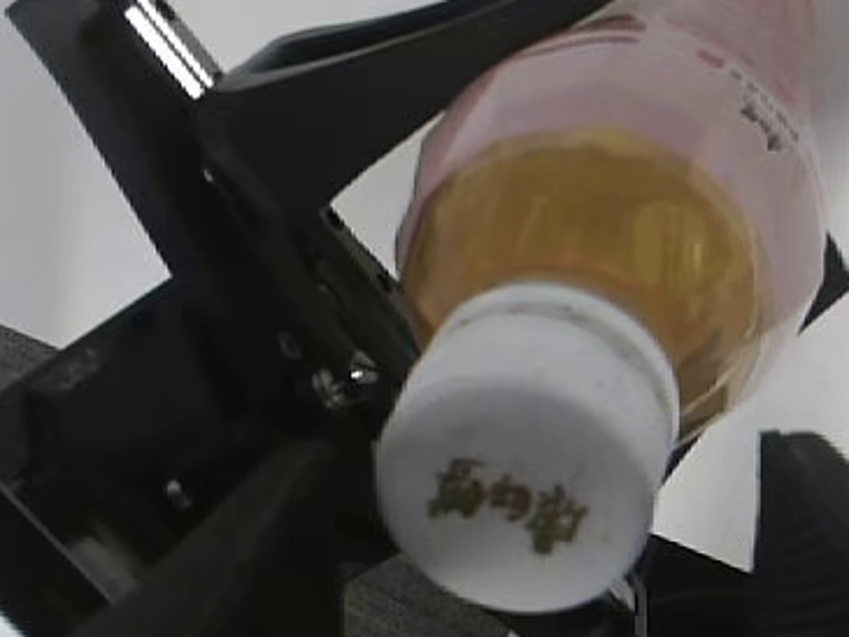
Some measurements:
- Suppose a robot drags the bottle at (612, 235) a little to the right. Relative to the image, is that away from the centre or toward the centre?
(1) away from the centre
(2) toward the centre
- 1
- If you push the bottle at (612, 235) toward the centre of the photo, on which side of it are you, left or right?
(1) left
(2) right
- 2
